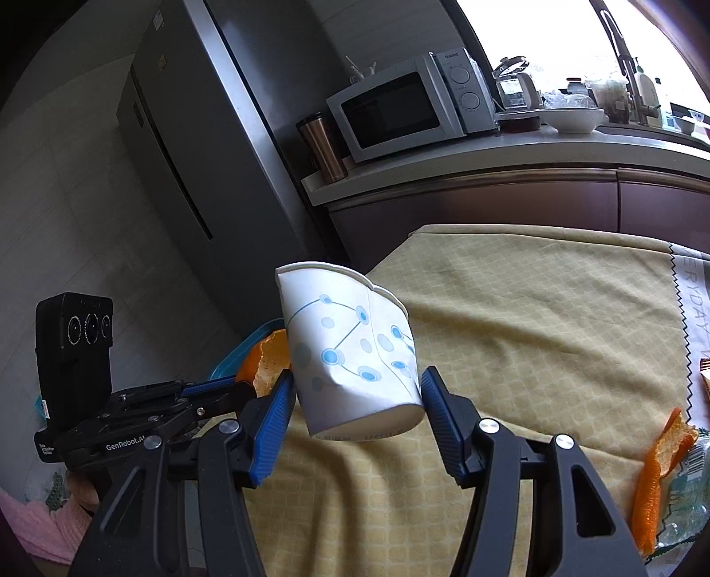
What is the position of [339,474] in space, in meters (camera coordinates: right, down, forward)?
(-0.012, 0.113, 0.160)

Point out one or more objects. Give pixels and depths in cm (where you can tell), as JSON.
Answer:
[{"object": "clear plastic wrapper", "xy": [692, 488]}, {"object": "grey fridge", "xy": [191, 147], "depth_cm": 65.3}]

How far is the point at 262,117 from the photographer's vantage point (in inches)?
22.43

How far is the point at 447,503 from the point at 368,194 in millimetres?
633

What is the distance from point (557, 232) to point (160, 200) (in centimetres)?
146.4

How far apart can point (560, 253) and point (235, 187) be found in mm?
794

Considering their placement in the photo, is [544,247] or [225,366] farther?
[225,366]

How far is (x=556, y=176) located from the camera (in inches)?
14.29

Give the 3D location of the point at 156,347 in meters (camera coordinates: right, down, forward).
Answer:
(-1.058, 0.209, 1.145)

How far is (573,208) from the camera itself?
37.9 cm

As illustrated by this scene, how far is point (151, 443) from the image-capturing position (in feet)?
0.195

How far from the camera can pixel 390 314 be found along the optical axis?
0.130 meters

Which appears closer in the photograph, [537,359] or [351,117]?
[537,359]

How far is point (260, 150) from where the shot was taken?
582 mm

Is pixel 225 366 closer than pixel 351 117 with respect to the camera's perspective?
Yes

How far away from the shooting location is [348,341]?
4.29 inches

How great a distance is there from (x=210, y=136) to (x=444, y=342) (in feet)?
2.679

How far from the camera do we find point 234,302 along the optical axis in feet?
4.047
